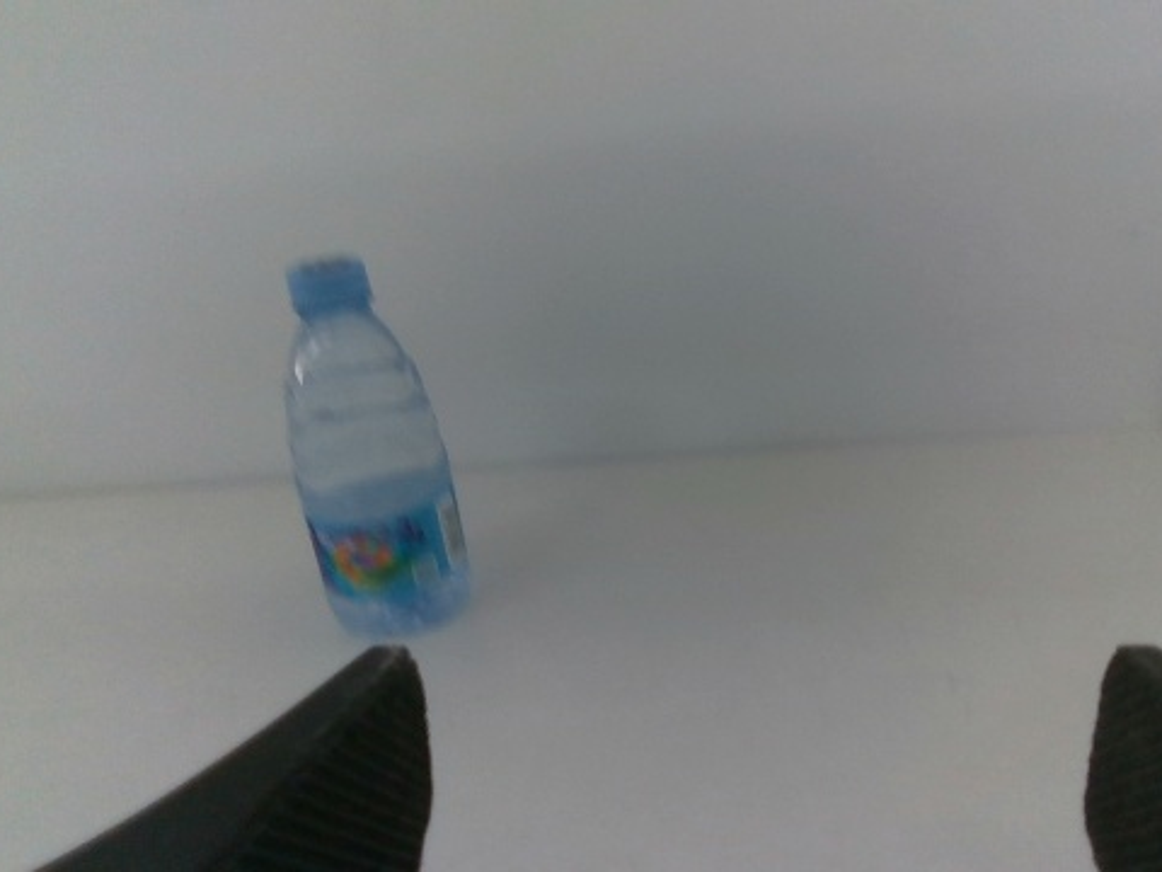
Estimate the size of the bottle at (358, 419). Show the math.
True size ≈ 17.0 cm
Edges: (319, 261), (411, 630)
Size in the image = √((411 - 319)² + (630 - 261)²) = 380 px
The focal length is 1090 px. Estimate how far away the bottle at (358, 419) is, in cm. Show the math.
Depth = focal length · true size / size in the image = 1090 · 17.0 / 380 = 48.8 cm
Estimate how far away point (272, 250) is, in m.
0.623
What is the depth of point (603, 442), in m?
0.666
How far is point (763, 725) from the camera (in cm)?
42.3
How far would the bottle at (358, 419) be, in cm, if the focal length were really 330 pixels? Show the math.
Depth = focal length · true size / size in the image = 330 · 17.0 / 380 = 14.8 cm
